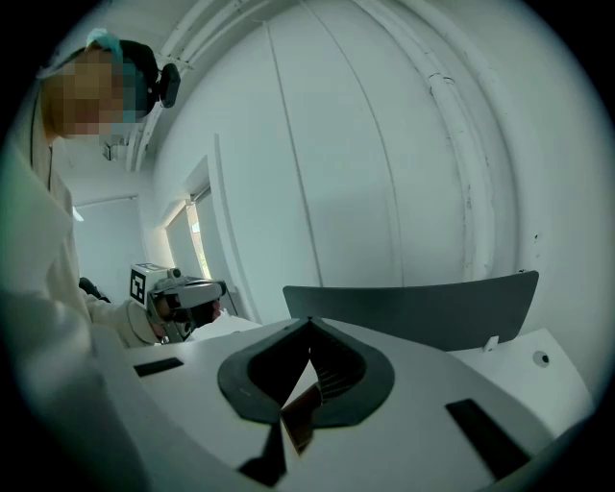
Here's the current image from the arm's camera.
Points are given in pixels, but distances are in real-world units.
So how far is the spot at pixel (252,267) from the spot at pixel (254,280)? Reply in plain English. ~0.073 meters
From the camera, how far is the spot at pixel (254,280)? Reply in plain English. Looks like 0.739 meters.
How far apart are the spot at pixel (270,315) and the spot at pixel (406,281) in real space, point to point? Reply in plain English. approx 0.695 meters
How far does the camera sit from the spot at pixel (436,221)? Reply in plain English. Looks like 0.349 meters.
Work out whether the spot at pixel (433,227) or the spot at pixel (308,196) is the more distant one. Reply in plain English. The spot at pixel (308,196) is further away.
